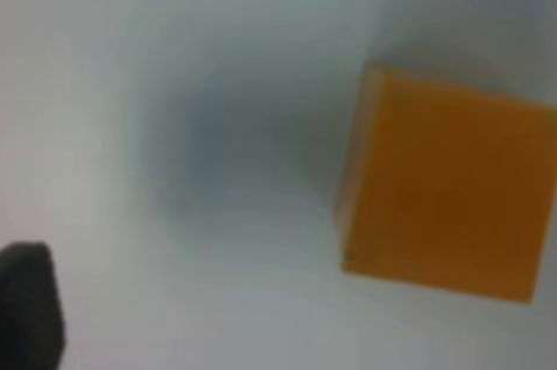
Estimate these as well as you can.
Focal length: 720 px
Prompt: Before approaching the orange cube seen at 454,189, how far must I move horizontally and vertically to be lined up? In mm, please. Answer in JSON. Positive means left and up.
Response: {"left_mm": -25, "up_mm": 1}

